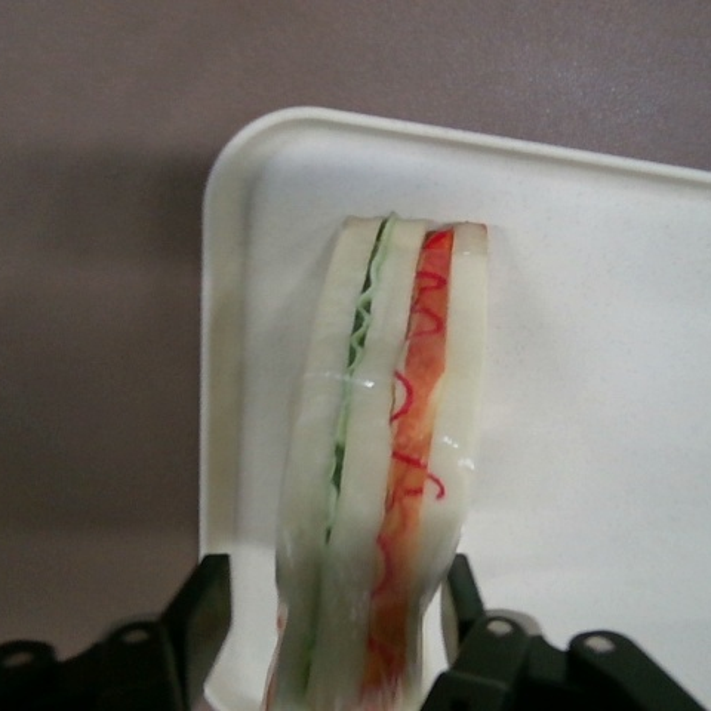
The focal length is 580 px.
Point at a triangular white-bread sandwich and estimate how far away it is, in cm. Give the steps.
Location: (388, 461)
Edge pixels: (288, 457), (472, 478)
Size in the image = √((472 - 288)² + (478 - 457)²) = 185 px
Real size ≈ 4.6 cm
Distance from the camera = focal length × real size / size in the image = 580 × 4.6 / 185 = 14.4 cm
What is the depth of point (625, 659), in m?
0.102
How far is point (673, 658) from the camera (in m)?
0.261
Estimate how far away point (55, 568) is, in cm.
24.1
